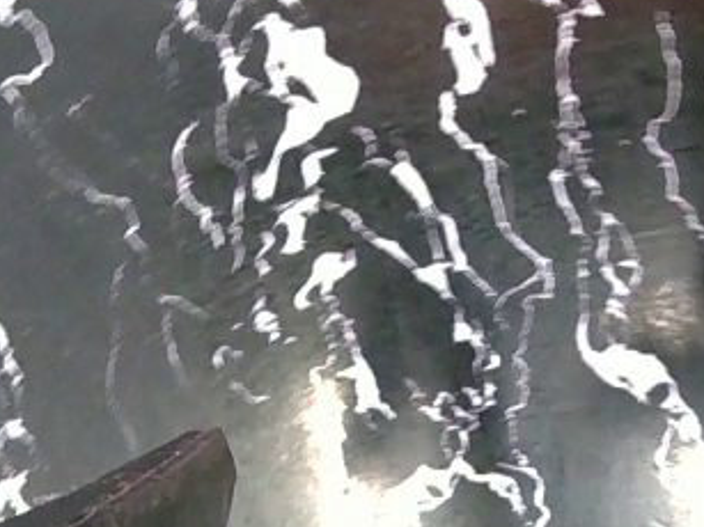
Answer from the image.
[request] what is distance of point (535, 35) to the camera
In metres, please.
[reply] 0.293
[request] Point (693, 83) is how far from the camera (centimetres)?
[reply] 28.5
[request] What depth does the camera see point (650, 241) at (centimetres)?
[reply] 28.4
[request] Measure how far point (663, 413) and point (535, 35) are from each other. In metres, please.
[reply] 0.131
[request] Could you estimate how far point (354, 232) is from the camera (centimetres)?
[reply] 29.6
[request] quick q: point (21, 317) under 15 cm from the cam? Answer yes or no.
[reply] No.
